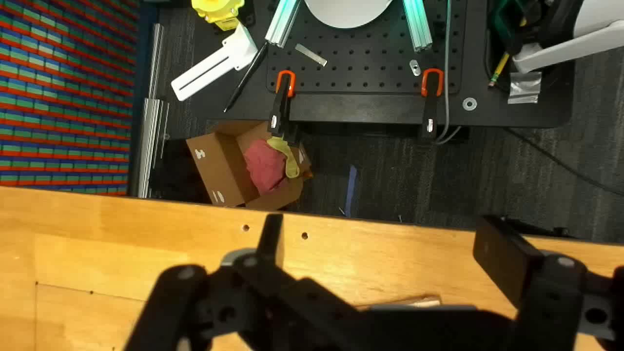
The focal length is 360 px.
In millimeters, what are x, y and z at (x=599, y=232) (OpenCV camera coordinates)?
(895, 172, 1123)

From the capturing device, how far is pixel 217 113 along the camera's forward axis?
650mm

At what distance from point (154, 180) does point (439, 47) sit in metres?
1.22

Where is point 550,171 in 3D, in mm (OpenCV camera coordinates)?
(762, -20, 1155)

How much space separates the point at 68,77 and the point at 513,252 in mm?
1389

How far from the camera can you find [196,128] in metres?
1.50

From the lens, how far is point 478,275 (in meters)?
0.41

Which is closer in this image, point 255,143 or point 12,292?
point 12,292

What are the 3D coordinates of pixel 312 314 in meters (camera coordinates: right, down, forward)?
(0.000, 0.032, 0.084)

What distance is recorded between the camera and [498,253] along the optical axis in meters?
0.14

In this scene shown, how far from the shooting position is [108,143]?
1353 mm

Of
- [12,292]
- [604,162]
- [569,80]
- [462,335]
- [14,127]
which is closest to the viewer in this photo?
[462,335]

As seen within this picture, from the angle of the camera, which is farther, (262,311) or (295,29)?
(295,29)

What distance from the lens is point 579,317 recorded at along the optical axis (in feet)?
0.28

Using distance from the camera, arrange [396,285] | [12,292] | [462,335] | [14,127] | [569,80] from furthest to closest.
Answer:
[14,127] → [12,292] → [569,80] → [396,285] → [462,335]

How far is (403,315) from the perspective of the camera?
9.4cm

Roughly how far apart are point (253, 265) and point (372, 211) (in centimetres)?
121.3

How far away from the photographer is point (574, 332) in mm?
79

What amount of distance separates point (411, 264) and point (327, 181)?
0.93 meters

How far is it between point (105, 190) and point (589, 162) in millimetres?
1678

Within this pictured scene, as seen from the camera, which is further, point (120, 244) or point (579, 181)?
point (579, 181)

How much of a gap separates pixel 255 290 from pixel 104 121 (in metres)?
1.45

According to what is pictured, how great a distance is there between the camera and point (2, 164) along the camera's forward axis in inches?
39.38
